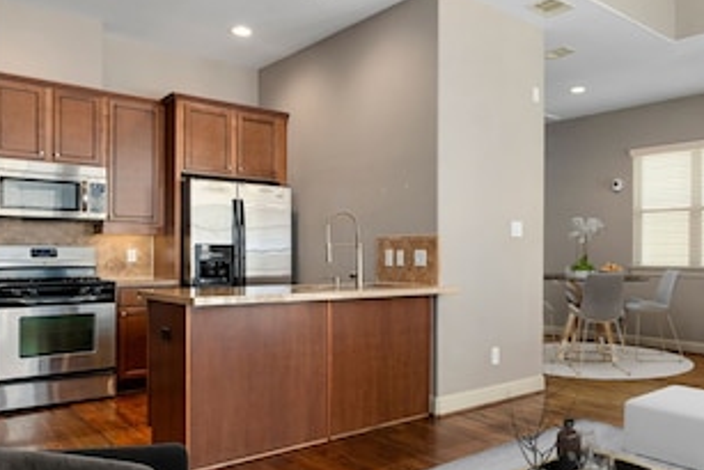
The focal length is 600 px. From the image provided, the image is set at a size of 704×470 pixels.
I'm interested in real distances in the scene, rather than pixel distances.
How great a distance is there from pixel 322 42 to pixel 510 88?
182 cm

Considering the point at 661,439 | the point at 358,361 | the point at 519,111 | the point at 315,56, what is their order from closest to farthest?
the point at 661,439
the point at 358,361
the point at 519,111
the point at 315,56

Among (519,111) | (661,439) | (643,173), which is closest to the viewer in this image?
(661,439)

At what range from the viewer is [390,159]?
463 centimetres

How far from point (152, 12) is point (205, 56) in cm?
106

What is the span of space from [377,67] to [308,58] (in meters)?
1.11

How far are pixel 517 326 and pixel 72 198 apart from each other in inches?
144

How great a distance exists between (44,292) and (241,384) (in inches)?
88.8

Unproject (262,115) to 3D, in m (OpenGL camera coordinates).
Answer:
(-0.77, 1.10, -5.89)

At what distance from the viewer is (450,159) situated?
4.23 meters

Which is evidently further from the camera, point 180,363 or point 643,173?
point 643,173

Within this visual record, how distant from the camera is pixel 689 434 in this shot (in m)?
2.81

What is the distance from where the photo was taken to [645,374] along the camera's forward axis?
513 cm

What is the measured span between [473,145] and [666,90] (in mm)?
3435

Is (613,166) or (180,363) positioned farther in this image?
(613,166)

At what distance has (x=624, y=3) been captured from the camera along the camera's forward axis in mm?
4455

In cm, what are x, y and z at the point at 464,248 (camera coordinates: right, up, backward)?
(85, -10, -431)

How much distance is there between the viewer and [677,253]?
6608 millimetres

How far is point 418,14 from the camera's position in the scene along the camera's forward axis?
14.4 feet

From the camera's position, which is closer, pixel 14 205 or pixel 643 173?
pixel 14 205

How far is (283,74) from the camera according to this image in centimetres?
610

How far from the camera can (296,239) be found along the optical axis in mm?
5921

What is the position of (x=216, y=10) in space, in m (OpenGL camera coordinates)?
(-0.98, 1.73, -4.97)
